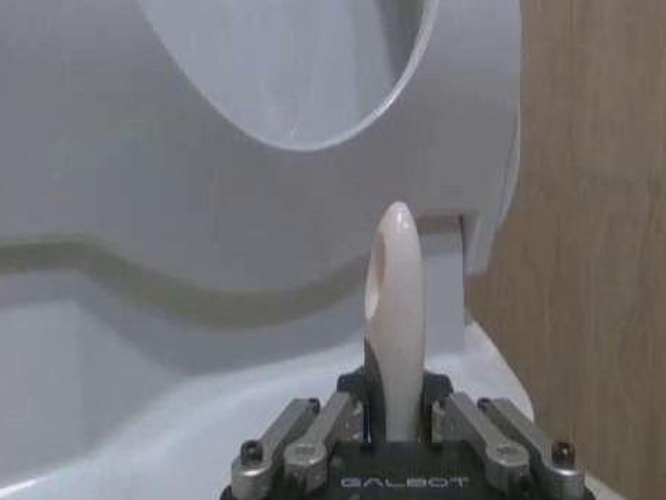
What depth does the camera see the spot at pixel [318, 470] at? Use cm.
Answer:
12.4 cm
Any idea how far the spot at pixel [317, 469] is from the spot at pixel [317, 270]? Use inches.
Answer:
7.7 in
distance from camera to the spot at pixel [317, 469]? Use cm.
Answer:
12.4 cm
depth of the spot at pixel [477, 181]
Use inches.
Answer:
14.2 in
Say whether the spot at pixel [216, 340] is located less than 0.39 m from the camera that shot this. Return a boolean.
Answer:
true
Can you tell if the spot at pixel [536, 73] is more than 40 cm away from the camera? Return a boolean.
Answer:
true
